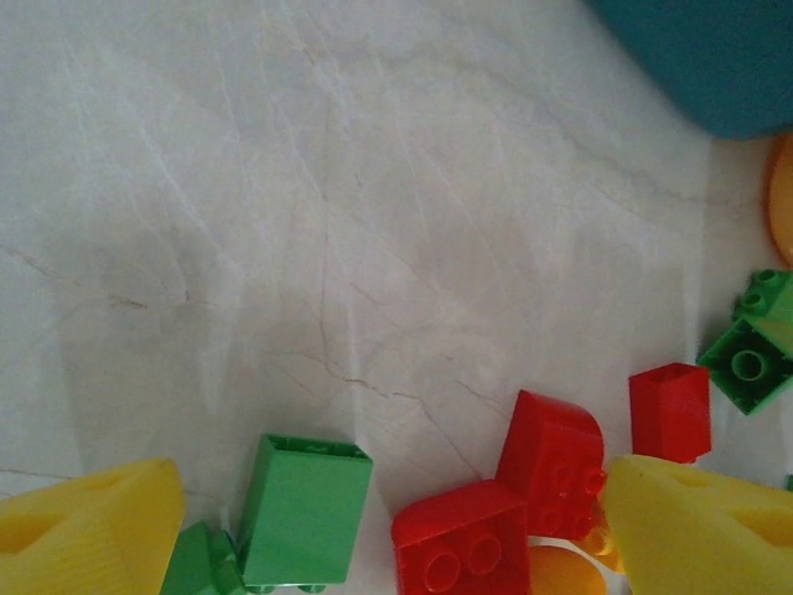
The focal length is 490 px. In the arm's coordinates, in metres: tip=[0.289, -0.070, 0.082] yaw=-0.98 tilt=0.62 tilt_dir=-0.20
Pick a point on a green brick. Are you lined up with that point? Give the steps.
Green brick: pixel (302, 507)
Going straight down, the gripper lands at: (297, 407)
Offset right in the picture ≈ -0.003 m
Offset up in the picture ≈ -0.024 m
Picture right, in the arm's axes = (cos(yaw), sin(yaw)) = (cos(-0.98), sin(-0.98)) = (0.557, -0.830)
Picture up, in the arm's axes = (-sin(yaw), cos(yaw)) = (0.830, 0.557)
Move = offset right × picture right + offset up × picture up = -0.003 × (0.557, -0.830) + (-0.024) × (0.830, 0.557) = (-0.022, -0.011) m
New position = tip + move = (0.289, -0.070) + (-0.022, -0.011) = (0.267, -0.081) m
Distance to move = √((-0.022)² + (-0.011)²) = 0.025 m
Lined up (within 0.02 m)? 0.025 ≥ 0.02, so no
